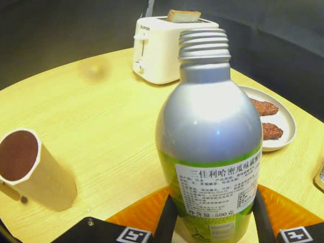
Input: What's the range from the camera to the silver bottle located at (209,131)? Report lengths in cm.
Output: Somewhere near 7.8 centimetres.
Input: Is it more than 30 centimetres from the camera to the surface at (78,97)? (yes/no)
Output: Yes.
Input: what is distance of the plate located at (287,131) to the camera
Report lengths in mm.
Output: Maybe 283 millimetres.
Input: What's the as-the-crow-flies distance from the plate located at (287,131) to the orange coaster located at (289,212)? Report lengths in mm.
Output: It's about 263 millimetres.
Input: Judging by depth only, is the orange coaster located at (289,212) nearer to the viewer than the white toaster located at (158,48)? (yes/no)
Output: Yes.
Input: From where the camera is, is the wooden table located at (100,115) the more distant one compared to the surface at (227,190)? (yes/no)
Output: Yes.
